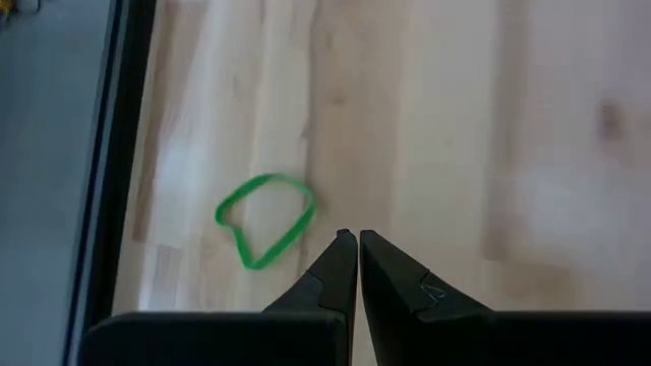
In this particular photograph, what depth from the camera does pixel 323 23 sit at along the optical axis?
7.66 inches

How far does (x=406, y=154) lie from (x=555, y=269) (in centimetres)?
8.6

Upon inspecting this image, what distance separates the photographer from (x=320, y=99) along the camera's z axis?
0.191 metres

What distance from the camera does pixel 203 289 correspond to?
20.4 centimetres

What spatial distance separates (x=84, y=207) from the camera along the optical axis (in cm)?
21.8

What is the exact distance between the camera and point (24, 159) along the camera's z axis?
1519 mm

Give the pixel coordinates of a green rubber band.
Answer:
(263, 233)

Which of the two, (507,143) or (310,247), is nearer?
(507,143)

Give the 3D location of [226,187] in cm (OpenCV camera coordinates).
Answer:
(-6.4, 0.1, 20.6)

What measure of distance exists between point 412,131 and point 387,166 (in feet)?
0.073

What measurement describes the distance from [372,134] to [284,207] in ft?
0.214

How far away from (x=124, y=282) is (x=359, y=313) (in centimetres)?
16.5

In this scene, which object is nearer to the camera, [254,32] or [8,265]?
[254,32]

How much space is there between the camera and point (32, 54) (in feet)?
5.126

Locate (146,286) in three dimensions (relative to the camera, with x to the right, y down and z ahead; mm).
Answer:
(-121, 67, 218)

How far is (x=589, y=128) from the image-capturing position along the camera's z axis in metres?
0.147

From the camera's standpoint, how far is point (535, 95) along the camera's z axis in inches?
6.12

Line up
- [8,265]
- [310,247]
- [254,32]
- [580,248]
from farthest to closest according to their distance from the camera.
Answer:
1. [8,265]
2. [254,32]
3. [310,247]
4. [580,248]
